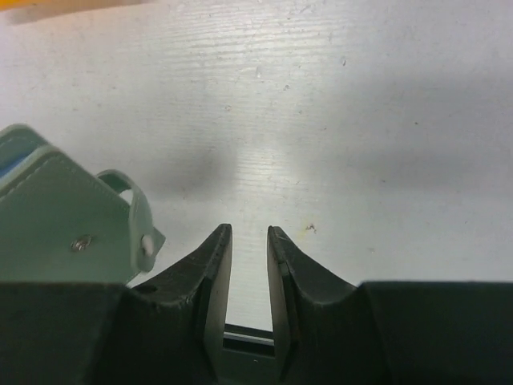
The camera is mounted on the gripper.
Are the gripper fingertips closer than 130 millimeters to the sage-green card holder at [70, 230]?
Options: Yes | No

Yes

